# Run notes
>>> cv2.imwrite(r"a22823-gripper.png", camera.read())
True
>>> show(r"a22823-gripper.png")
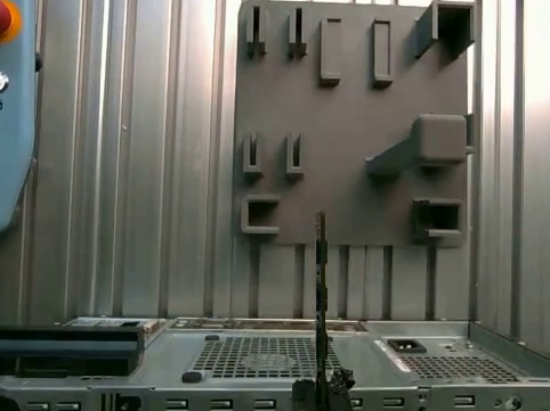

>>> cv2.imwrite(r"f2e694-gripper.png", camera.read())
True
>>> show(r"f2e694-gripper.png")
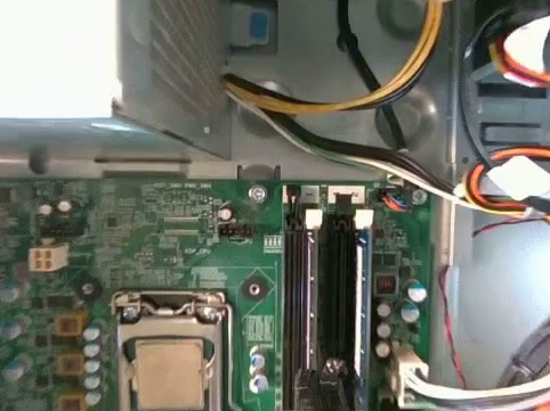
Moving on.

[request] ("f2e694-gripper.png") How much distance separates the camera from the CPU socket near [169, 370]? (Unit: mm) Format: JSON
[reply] {"value_mm": 203}
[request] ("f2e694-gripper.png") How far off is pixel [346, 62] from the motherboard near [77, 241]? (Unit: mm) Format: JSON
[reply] {"value_mm": 148}
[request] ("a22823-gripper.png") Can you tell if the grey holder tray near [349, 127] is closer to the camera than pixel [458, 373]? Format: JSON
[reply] {"value": false}
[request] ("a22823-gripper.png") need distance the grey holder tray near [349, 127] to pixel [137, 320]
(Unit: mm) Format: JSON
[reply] {"value_mm": 246}
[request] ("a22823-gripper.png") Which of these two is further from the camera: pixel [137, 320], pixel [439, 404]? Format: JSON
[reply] {"value": "pixel [137, 320]"}
